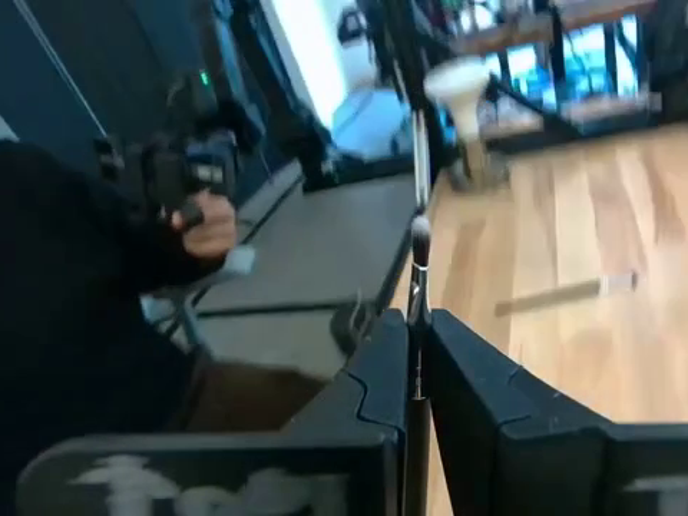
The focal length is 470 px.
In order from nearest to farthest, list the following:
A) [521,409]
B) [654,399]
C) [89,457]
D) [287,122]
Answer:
1. [89,457]
2. [521,409]
3. [654,399]
4. [287,122]

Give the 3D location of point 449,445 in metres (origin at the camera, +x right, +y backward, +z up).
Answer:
(0.019, -0.082, -0.033)

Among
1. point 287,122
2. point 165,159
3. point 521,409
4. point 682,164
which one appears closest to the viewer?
point 521,409

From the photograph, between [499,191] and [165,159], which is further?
[499,191]

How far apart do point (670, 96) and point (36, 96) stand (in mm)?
2414

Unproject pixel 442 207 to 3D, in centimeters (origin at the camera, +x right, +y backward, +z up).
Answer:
(15.0, -70.0, 7.7)

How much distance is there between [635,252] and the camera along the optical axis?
0.466m

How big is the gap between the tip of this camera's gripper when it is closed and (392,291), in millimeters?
458

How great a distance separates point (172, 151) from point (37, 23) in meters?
2.264

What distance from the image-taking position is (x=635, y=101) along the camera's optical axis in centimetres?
69.7

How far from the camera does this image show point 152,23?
2697 millimetres

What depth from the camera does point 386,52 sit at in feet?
2.421

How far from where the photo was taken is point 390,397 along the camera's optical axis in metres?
0.066

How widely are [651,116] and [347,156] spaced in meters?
0.513

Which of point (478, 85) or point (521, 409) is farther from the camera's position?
point (478, 85)

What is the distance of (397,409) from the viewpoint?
0.063 meters

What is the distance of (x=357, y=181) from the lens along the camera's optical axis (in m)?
0.891

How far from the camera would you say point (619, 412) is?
0.336m

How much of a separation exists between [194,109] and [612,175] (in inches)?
21.44

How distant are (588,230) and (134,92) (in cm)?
263.4

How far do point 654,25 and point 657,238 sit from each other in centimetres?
30.9

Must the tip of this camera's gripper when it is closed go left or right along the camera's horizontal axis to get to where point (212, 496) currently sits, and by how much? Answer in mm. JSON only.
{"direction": "left", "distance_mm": 29}

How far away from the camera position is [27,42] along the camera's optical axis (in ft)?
6.961

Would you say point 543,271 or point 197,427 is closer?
point 543,271

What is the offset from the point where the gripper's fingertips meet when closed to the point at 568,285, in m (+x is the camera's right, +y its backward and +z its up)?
(0.213, -0.357, -0.011)

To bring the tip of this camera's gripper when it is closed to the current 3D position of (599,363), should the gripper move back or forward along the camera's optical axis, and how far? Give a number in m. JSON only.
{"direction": "forward", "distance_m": 0.269}

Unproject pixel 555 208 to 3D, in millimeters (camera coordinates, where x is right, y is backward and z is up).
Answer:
(275, -587, 64)
